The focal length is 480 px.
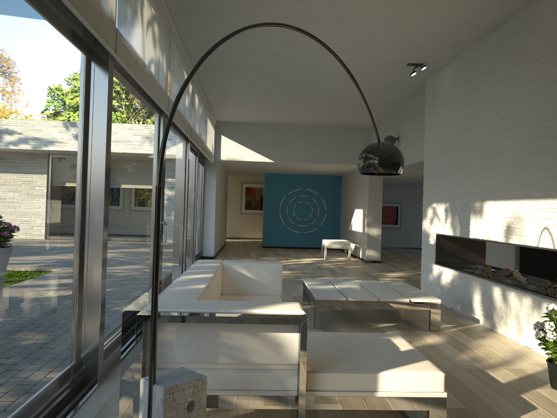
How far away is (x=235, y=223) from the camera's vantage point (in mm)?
17974

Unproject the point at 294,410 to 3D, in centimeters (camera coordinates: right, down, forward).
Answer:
(9, 117, 273)

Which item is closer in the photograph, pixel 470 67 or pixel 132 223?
pixel 132 223

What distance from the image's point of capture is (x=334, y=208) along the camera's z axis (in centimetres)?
1430

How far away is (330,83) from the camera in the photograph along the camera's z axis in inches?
284

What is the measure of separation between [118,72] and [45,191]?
1.25 metres

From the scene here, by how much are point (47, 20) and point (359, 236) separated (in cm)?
987

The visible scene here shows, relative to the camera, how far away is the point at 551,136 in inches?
155

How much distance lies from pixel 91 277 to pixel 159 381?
145 cm

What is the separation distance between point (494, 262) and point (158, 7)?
7435 millimetres

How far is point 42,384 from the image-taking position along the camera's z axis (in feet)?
8.26

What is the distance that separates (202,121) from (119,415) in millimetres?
6361

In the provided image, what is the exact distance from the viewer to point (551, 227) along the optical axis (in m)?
3.90

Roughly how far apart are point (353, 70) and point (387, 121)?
10.4 feet

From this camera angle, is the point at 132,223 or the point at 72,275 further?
the point at 132,223

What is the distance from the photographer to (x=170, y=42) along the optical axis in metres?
5.01

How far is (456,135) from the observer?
19.1 feet

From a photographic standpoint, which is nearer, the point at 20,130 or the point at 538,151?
the point at 20,130

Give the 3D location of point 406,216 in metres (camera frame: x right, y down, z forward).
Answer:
(4.10, 0.45, 15.51)

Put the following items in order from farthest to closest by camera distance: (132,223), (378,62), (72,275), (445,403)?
1. (378,62)
2. (132,223)
3. (72,275)
4. (445,403)

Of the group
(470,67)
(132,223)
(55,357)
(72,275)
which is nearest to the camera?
(55,357)

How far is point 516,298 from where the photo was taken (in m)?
4.38

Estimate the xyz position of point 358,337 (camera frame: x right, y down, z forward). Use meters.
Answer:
(0.49, 0.82, 2.93)
